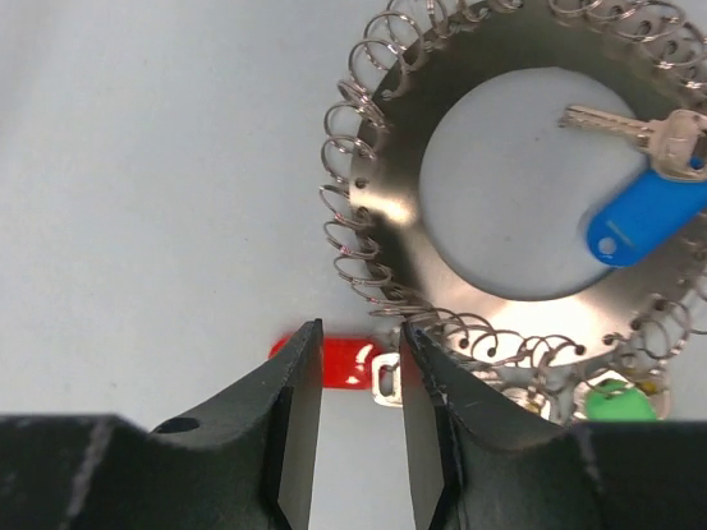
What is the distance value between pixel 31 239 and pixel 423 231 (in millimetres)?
169

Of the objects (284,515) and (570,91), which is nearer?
(284,515)

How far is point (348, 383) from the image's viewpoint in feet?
0.664

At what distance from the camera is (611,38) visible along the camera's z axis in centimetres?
17.9

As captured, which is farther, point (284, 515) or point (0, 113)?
point (0, 113)

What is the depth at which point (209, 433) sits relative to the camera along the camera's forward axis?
0.231 ft

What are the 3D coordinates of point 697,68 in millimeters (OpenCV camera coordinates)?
(124, -71, 177)

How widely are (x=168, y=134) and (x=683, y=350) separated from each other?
22.3cm

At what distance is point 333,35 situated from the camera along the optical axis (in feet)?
0.628

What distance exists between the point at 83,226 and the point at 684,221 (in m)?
0.239

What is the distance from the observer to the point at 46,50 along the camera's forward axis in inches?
8.11

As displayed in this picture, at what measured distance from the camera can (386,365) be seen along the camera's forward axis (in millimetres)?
201

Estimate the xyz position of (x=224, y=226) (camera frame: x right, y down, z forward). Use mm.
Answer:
(-53, -16, 207)

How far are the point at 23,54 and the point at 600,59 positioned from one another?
0.743 ft

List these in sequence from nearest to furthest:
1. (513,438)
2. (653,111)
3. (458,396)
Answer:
1. (513,438)
2. (458,396)
3. (653,111)

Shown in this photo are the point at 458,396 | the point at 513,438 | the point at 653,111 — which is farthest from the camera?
the point at 653,111

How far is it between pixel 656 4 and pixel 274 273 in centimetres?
17.3

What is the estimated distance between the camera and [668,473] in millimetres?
31

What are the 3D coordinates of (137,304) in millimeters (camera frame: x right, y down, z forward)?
(-93, 17, 217)

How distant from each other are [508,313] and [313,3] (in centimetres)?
14.1

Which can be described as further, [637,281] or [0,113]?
[0,113]

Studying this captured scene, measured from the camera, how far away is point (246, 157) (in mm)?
202

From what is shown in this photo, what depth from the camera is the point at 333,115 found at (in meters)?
0.195
